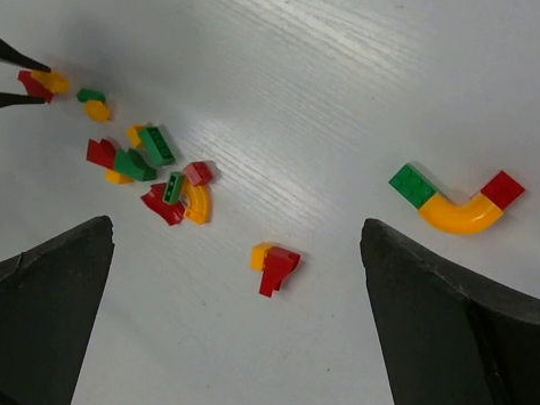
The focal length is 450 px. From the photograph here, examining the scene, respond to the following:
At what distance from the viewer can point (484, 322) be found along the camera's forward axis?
75mm

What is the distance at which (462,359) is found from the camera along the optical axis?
0.268ft

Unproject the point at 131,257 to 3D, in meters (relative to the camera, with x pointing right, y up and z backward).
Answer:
(-0.119, -0.047, -0.384)

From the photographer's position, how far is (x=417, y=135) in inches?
10.79

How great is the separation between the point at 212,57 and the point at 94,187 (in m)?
0.163

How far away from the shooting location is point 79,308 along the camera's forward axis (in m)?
0.120

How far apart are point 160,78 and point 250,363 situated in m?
0.232

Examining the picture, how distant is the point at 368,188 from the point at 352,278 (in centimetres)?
6.2

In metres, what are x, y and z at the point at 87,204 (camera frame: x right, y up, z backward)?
(-0.165, -0.002, -0.398)

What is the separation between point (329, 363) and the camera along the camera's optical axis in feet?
1.050

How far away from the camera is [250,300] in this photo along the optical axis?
1.115 feet

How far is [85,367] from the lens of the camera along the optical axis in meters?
0.428

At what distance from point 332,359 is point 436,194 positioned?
13.7 cm

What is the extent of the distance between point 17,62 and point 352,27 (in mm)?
257

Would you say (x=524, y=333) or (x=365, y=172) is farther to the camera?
(x=365, y=172)

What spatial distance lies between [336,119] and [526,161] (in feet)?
0.368

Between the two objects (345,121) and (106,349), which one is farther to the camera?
(106,349)

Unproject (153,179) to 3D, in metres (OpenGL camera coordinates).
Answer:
(-0.094, 0.019, -0.359)

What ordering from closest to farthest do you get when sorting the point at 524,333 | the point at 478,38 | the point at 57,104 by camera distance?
the point at 524,333, the point at 478,38, the point at 57,104

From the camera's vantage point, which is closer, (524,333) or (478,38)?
(524,333)

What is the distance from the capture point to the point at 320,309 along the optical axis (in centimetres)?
31.7

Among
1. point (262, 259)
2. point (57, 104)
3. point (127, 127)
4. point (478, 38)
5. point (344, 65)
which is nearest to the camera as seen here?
point (478, 38)

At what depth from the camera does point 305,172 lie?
30.7 centimetres
